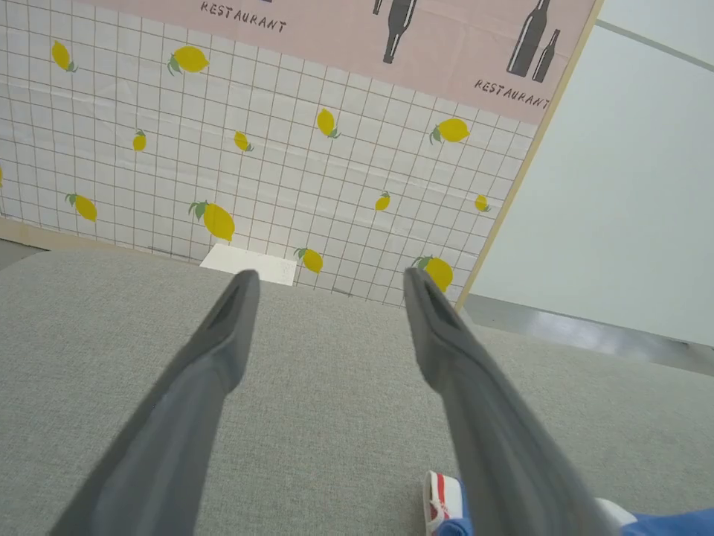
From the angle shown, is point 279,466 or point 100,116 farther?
point 100,116

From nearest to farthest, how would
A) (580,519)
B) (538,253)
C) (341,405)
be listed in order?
(580,519) → (341,405) → (538,253)

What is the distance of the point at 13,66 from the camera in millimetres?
686

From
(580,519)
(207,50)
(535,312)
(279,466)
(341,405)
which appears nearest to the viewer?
(580,519)

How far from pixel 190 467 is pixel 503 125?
3.051ft

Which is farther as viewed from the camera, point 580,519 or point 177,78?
point 177,78

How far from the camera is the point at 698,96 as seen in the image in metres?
1.030

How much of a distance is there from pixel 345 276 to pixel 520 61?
2.073 feet

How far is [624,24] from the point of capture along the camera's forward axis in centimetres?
94.1

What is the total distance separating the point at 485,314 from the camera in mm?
1257

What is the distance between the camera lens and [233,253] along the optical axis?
0.911 metres

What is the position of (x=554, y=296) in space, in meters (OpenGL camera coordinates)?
(0.660, -0.094, -1.299)

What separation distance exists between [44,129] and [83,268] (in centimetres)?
67.1

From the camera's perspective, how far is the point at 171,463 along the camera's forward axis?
61 millimetres

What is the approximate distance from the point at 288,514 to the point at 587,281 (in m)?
1.336

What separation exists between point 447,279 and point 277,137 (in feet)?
1.882

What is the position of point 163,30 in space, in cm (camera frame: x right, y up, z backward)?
(-40.3, 49.9, -68.7)

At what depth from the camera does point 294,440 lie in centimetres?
25.6

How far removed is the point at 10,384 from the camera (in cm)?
22.5

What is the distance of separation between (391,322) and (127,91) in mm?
776

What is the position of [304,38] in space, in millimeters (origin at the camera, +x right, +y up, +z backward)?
(-109, 478, -722)

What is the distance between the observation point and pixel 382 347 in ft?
1.263

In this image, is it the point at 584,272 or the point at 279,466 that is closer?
the point at 279,466
